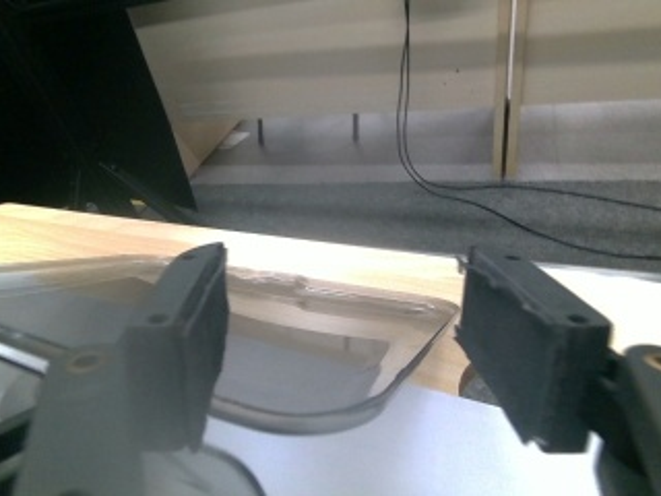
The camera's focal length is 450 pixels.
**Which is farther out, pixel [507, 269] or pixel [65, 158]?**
Pixel [65, 158]

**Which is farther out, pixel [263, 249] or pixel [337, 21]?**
Pixel [337, 21]

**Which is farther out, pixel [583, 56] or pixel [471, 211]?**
Pixel [471, 211]

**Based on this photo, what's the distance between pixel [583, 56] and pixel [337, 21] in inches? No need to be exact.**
24 in

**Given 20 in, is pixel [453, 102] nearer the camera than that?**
No

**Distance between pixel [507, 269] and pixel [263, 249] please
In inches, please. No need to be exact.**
10 in

